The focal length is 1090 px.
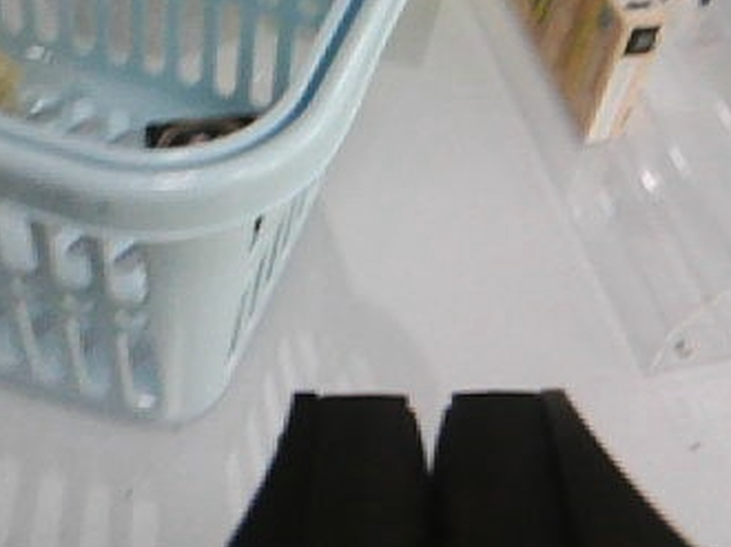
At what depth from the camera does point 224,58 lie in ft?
1.780

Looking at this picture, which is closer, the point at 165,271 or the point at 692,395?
the point at 165,271

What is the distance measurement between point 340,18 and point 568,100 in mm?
270

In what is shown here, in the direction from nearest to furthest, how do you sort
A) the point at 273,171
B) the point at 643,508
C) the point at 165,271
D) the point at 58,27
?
the point at 643,508
the point at 273,171
the point at 165,271
the point at 58,27

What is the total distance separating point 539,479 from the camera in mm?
101

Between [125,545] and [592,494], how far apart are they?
366 millimetres

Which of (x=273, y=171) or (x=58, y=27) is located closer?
(x=273, y=171)

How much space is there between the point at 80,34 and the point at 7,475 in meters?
0.226

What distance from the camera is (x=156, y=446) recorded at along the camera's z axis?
458 millimetres

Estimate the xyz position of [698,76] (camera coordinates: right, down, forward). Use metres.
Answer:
(0.197, -0.116, 0.630)

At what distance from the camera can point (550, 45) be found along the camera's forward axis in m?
0.601

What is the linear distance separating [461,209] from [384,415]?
17.56 inches

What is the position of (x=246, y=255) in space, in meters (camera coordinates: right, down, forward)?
(-0.041, -0.006, 0.381)

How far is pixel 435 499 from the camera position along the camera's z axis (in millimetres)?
101

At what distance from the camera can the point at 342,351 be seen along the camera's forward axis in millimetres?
495

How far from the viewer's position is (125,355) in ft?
1.336

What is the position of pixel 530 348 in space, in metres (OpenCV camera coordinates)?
(0.076, 0.035, 0.505)

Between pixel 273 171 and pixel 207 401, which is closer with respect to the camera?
pixel 273 171

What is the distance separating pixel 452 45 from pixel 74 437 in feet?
1.023

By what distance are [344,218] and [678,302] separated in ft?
0.554

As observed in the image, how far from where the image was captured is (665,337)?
1.692ft

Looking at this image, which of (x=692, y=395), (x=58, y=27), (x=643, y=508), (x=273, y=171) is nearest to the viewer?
(x=643, y=508)

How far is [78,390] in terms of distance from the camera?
17.61 inches
